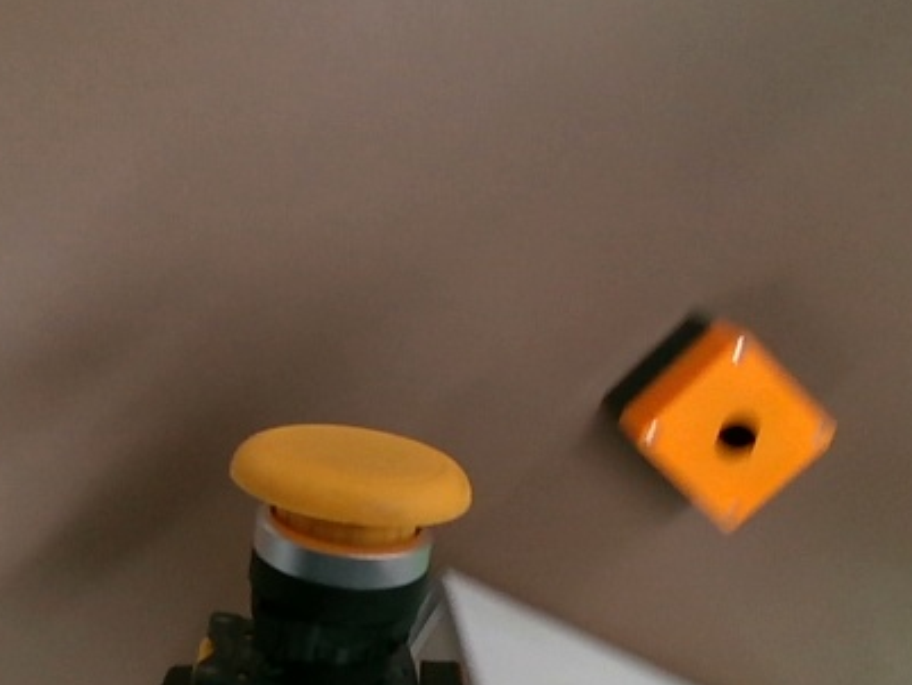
Q1. Set the gripper width for the orange box: how wide is it? I need it in centimeters. A rough figure will do. Just the number.
A1. 10

Q2. Camera-to-orange box range? I need it in centimeters. A rough figure will do. Just the number.
A2. 44

